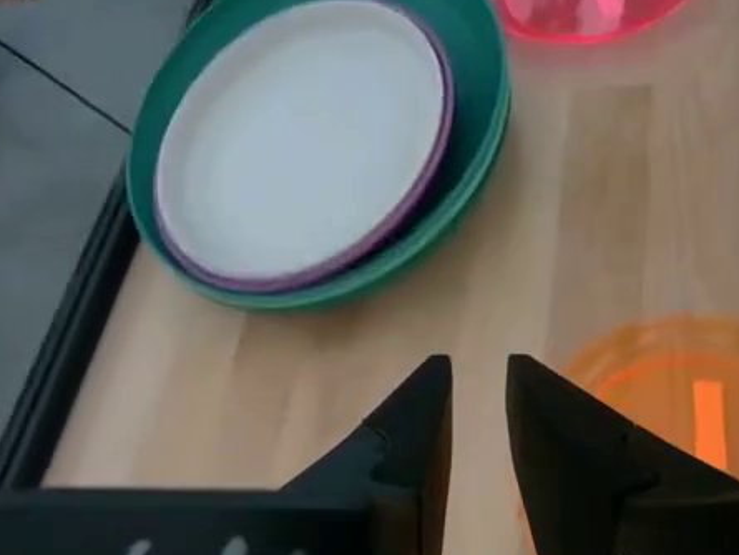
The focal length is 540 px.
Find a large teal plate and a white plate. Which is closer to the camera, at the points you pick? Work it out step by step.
Large teal plate: pixel (455, 180), depth ≈ 28.9 cm
White plate: pixel (304, 138), depth ≈ 33.0 cm
Depths: 28.9 < 33.0
Closer to the camera: large teal plate
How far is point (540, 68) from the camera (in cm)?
35.4
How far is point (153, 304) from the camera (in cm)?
37.0
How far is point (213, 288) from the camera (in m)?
0.297
